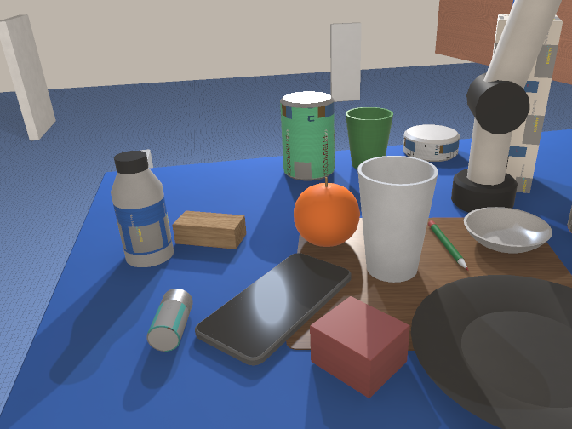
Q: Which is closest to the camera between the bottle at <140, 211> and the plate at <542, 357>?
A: the plate
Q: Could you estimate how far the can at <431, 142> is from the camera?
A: 72.8 cm
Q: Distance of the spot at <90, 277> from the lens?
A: 50.8 cm
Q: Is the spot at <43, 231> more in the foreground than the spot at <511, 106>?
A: no
